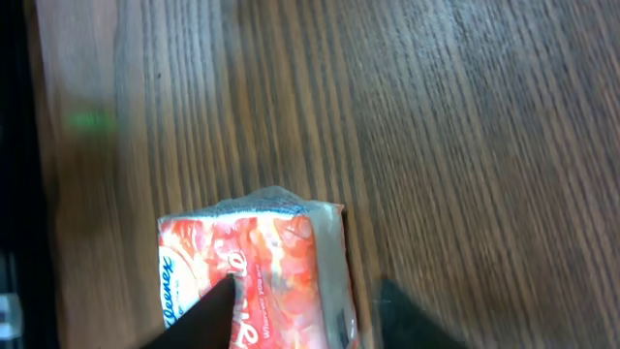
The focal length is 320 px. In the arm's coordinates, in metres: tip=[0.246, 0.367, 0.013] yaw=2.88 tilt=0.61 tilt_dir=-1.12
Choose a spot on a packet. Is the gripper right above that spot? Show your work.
Packet: pixel (265, 237)
Where the gripper would land: (306, 288)
Gap right in the picture ≈ -0.009 m
Gap up in the picture ≈ 0.016 m
Picture right, in the arm's axes = (cos(yaw), sin(yaw)) = (cos(2.88), sin(2.88)) = (-0.966, 0.259)
Picture up, in the arm's axes = (-sin(yaw), cos(yaw)) = (-0.259, -0.966)
Move = gap right * picture right + gap up * picture up = -0.009 * (-0.966, 0.259) + 0.016 * (-0.259, -0.966) = (0.005, -0.018) m
Target = tip + move = (0.246, 0.367) + (0.005, -0.018) = (0.251, 0.349) m
Length of the move = sqrt(0.005^2 + (-0.018)^2) = 0.019 m
Lined up (within 0.02 m)? 0.019 < 0.02, so yes
